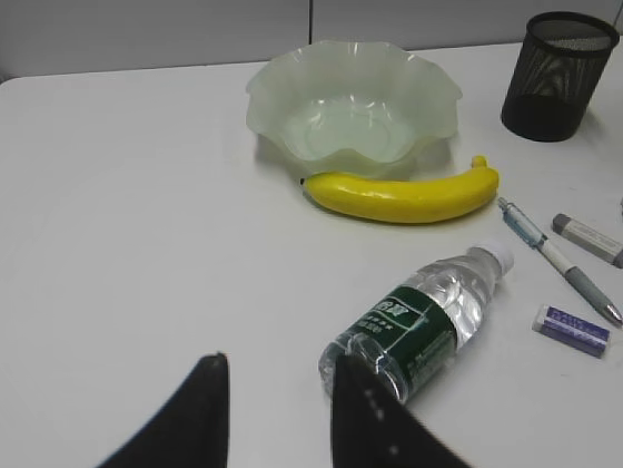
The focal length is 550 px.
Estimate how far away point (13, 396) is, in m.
0.387
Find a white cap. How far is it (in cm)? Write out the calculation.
Position in the image: (493, 245)
Edges: (481, 241), (511, 266)
Span in pixels = √((511 − 481)² + (266 − 241)²) = 39 px
Physical span ≈ 2.9 cm
Distance from the camera = focal length × physical span ÷ span in pixels = 550 × 2.9 ÷ 39 = 40.9 cm
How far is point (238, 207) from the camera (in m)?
0.512
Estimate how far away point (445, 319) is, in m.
0.354
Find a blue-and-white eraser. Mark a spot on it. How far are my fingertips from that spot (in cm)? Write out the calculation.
Where the fingertips would meet: pixel (280, 407), depth ≈ 12.0 cm
Blue-and-white eraser: pixel (554, 323), depth ≈ 39.7 cm
Forward = object depth − fingertip depth = 39.7 − 12.0 = 27.7 cm
Right of the fingertips ≈ 20.4 cm
Down from the fingertips ≈ 2.0 cm
Distance = √(forward² + right² + down²) = √(27.7² + 20.4² + 2.0²) = 34.5 cm
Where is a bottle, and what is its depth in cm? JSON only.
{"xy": [416, 328], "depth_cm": 34.4}
